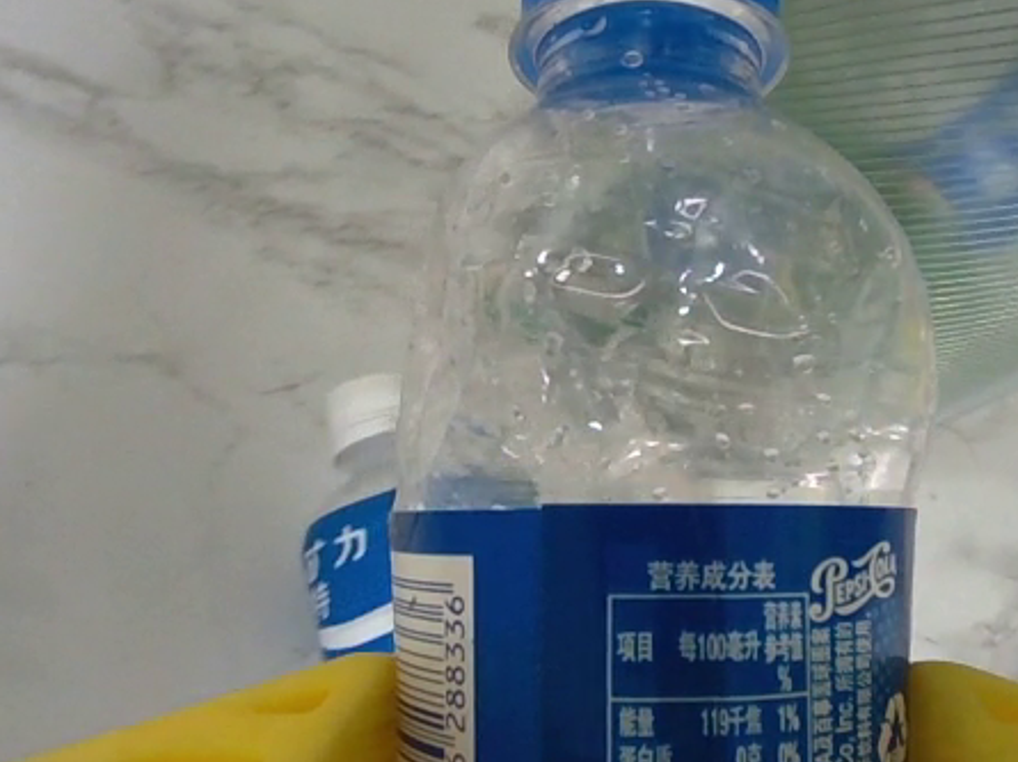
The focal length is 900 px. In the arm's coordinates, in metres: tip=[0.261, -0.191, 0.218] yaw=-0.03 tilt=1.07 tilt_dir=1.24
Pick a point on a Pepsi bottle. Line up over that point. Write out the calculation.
Pepsi bottle: pixel (671, 573)
Where the gripper would land: (653, 707)
Gap right in the image: about -0.013 m, after correcting for the viewing angle (in raw pixels, the point is right of the landing spot)
Gap up in the image: about 0.006 m
Image right, in the arm's axes = (cos(yaw), sin(yaw)) = (cos(-0.03), sin(-0.03)) = (1.000, -0.030)
Image up, in the arm's axes = (-sin(yaw), cos(yaw)) = (0.030, 1.000)
Move = gap right * image right + gap up * image up = -0.013 * (1.000, -0.030) + 0.006 * (0.030, 1.000) = (-0.013, 0.006) m
Goal = tip + move = (0.261, -0.191) + (-0.013, 0.006) = (0.248, -0.185) m
Length of the move = sqrt((-0.013)^2 + 0.006^2) = 0.014 m
Lined up to begin with (within 0.02 m)? 0.014 < 0.02, so yes
